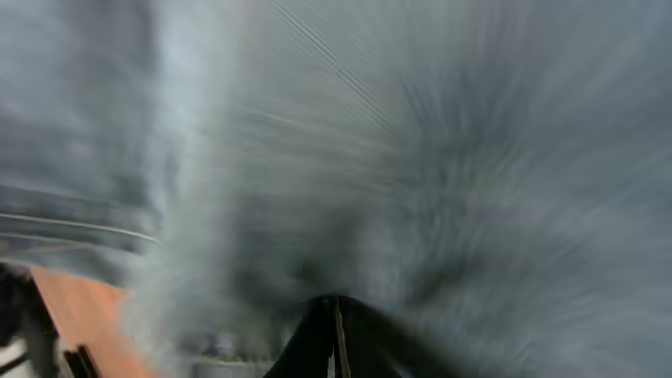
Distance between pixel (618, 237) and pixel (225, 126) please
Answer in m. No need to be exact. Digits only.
0.14
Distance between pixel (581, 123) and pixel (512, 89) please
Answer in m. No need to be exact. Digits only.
0.02
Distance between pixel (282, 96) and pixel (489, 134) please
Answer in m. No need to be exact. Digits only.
0.08
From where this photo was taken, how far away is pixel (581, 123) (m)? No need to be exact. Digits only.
0.09
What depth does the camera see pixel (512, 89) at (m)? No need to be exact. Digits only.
0.09
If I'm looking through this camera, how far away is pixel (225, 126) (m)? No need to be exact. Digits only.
0.15
